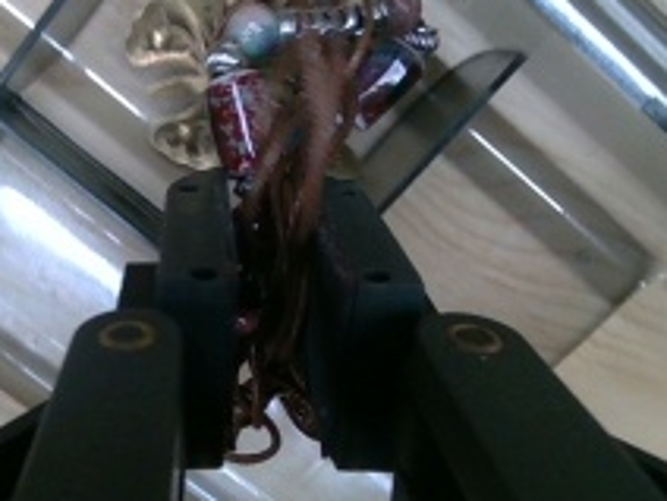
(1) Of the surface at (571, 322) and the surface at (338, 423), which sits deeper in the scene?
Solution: The surface at (571, 322)
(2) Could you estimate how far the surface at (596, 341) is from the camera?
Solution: 15.7 centimetres
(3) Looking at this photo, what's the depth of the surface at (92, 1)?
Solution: 11.9 centimetres
